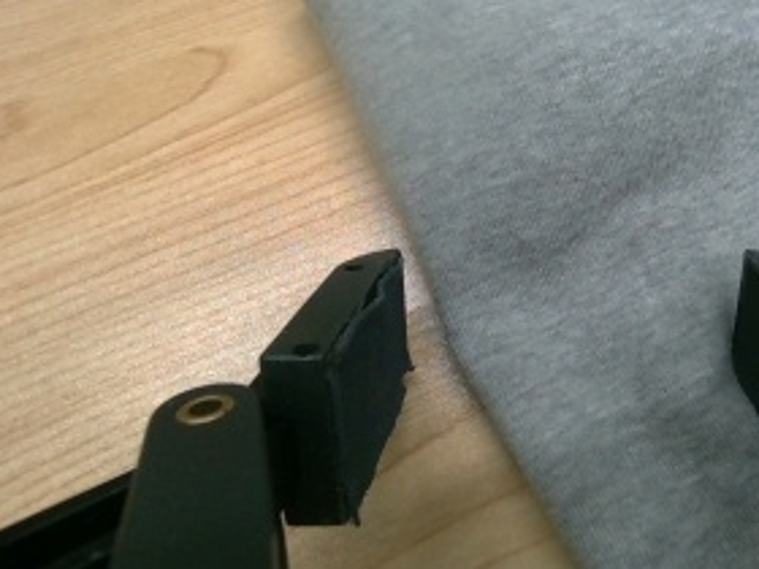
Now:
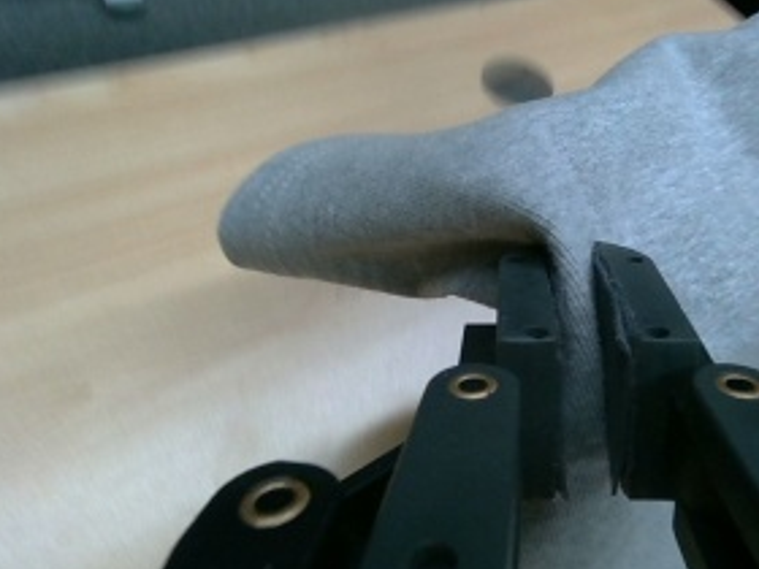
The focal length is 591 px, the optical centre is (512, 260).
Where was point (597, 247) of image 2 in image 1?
moved
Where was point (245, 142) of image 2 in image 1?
out of view
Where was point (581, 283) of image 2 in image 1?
moved
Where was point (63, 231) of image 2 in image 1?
out of view
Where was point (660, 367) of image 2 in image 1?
on the gripper
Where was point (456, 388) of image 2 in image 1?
on the gripper
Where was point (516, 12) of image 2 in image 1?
out of view
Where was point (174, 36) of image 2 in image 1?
out of view
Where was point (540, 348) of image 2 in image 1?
on the gripper
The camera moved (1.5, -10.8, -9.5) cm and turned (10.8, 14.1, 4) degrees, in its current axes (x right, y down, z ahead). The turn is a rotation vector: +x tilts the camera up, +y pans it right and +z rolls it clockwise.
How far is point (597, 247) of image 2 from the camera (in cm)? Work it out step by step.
Match in image 1: it moved, so can't triangulate
Estimated depth ≈ 10.4 cm
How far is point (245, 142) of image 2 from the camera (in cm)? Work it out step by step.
Match in image 1: out of view, so can't triangulate
Estimated depth ≈ 31.1 cm
